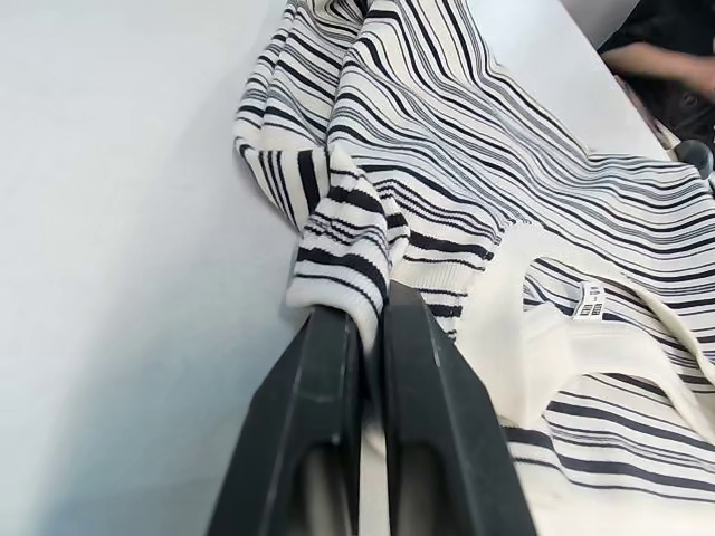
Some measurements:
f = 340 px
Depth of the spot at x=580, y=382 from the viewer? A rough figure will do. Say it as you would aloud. one hundred twenty-six millimetres
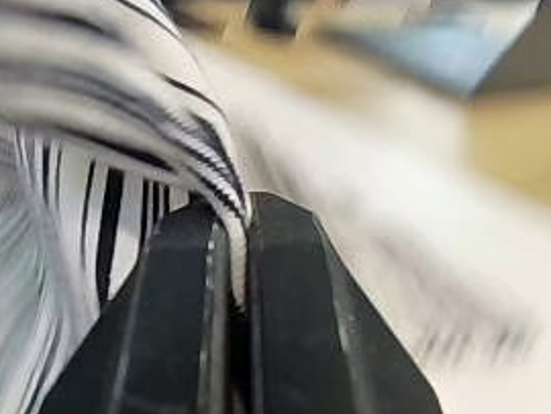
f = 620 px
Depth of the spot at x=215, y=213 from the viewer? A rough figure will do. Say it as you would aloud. eighty-two millimetres
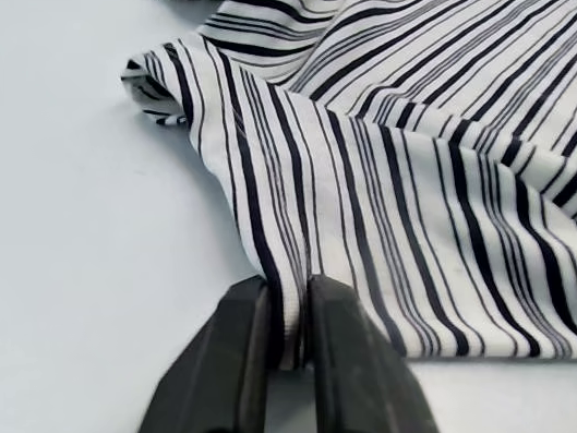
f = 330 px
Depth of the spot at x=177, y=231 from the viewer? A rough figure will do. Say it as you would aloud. one hundred twenty millimetres
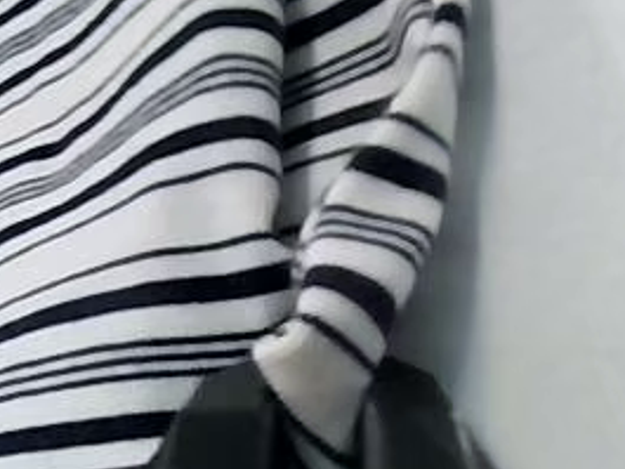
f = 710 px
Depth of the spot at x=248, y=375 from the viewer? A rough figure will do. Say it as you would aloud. seventy-six millimetres
